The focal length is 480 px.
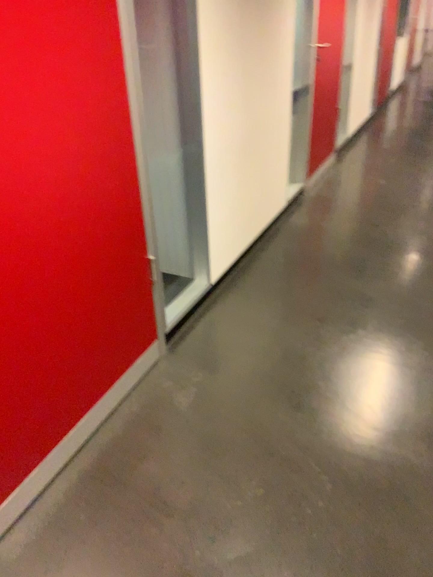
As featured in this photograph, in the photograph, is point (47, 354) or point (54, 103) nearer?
point (54, 103)

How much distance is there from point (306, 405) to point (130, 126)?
1.20 meters

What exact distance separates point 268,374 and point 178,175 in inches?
41.0

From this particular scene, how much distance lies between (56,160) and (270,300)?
4.77ft

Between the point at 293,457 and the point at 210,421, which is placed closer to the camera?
the point at 293,457

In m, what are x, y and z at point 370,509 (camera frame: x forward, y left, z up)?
(1.45, -0.46, -0.68)

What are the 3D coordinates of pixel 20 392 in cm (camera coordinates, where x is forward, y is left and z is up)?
(137, 56, -31)

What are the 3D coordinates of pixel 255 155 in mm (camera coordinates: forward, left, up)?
(2711, -221, 714)

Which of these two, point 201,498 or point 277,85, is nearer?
point 201,498

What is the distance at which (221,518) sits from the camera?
144cm

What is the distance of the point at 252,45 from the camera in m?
2.41

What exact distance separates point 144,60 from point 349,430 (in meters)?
1.75

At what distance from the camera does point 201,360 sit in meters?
2.10

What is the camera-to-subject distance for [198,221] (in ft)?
7.81

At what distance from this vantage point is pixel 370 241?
10.1 ft

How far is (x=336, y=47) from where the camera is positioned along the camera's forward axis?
3.86 meters

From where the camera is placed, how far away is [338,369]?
200 cm

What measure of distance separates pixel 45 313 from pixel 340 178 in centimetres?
350

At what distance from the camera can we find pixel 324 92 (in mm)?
3998

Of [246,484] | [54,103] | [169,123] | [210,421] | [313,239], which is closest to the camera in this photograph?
[54,103]

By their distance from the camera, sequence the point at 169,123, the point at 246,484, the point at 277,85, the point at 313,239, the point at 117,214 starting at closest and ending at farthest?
the point at 246,484 → the point at 117,214 → the point at 169,123 → the point at 277,85 → the point at 313,239

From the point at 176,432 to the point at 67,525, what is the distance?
46cm

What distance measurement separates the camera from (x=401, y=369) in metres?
1.99
